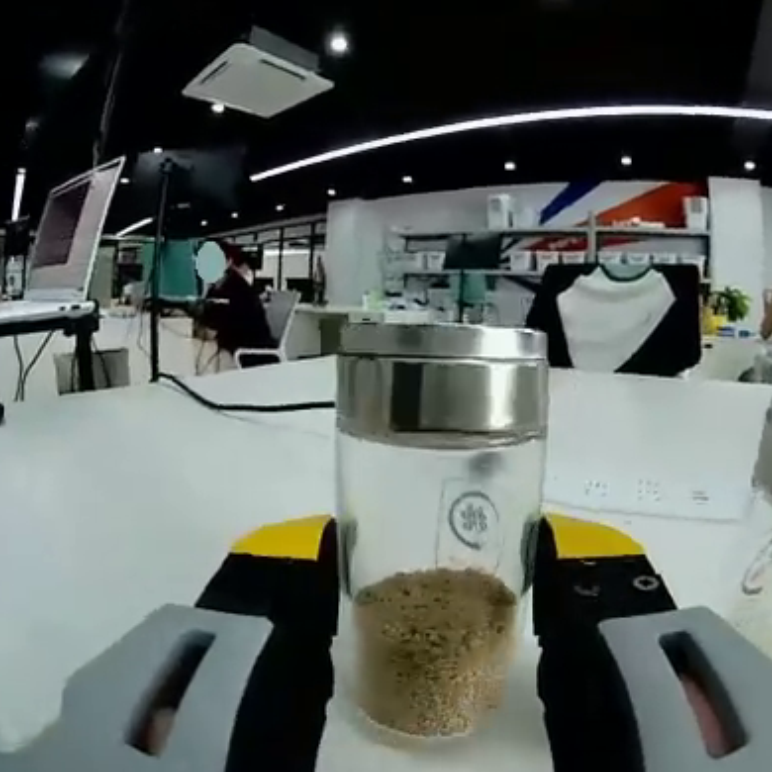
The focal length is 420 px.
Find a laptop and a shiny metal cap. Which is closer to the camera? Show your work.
Laptop: pixel (96, 185), depth: about 49.8 cm
Shiny metal cap: pixel (408, 377), depth: about 8.5 cm
Comparison: 8.5 < 49.8
Closer to the camera: shiny metal cap
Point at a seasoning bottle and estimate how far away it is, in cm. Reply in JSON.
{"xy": [438, 402], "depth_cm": 8.4}
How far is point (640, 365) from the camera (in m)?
0.84
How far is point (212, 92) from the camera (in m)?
2.51
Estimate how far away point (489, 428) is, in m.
0.08
